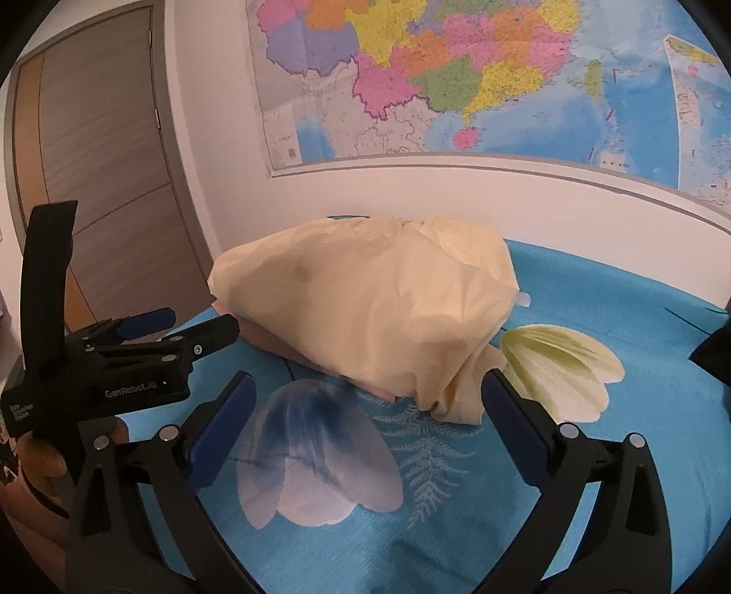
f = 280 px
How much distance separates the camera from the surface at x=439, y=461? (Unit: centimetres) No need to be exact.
About 16 centimetres.

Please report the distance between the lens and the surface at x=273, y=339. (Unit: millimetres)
About 291 millimetres.

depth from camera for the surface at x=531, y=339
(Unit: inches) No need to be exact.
About 9 inches.

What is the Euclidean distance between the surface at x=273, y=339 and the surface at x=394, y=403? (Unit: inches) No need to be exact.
About 6 inches.

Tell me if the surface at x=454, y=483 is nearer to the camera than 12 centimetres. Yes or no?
No.

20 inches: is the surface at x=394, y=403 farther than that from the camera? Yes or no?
No.

